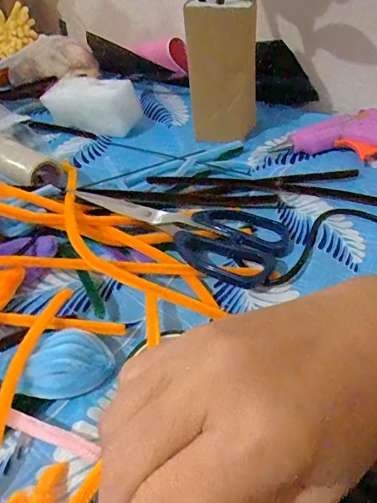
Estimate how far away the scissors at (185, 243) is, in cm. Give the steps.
Edge pixels: (75, 193), (287, 253)
Physical size across the line of sight: about 17.2 cm
Size in the image = sqrt((287 - 75)^2 + (253 - 193)^2) = 220 px
Focal length: about 420 px
Distance = focal length * physical size / size in the image = 420 * 17.2 / 220 = 32.8 cm
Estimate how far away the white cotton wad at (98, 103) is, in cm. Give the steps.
Edge pixels: (41, 103), (141, 109)
Physical size across the line of sight: about 11.4 cm
Size in the image = sqrt((141 - 41)^2 + (109 - 103)^2) = 100 px
Distance = focal length * physical size / size in the image = 420 * 11.4 / 100 = 47.9 cm
